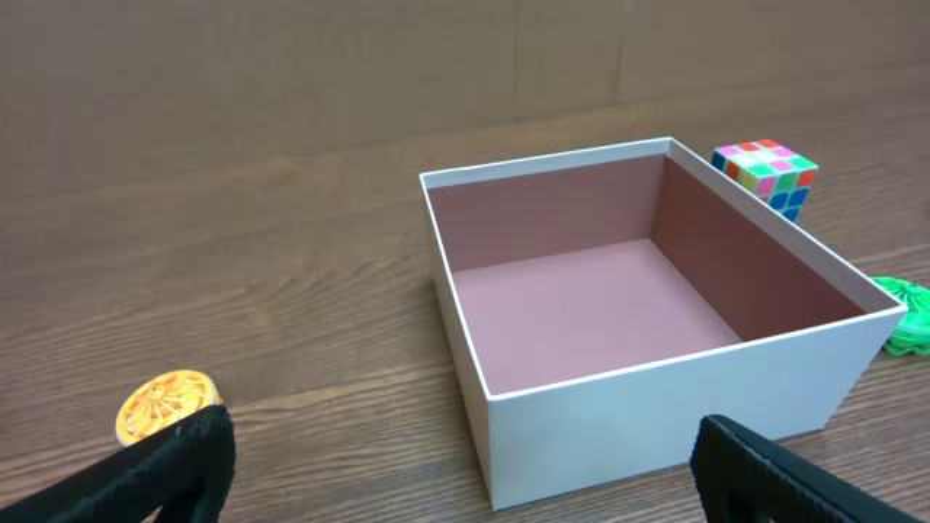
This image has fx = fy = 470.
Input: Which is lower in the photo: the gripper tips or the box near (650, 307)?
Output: In the photo, the gripper tips appear lower than the box near (650, 307).
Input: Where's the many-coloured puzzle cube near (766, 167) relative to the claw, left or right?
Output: right
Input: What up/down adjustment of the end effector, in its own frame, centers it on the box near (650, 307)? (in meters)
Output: The up/down offset of the box near (650, 307) from the tool axis, in the gripper's own frame, is 0.103 m down.
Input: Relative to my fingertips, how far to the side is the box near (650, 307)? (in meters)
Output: It's 0.132 m to the right.
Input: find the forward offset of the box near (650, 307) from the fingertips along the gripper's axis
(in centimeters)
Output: 21.7 cm more.
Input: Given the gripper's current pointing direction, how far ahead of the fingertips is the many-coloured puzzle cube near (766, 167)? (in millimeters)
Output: The many-coloured puzzle cube near (766, 167) is 300 mm ahead.
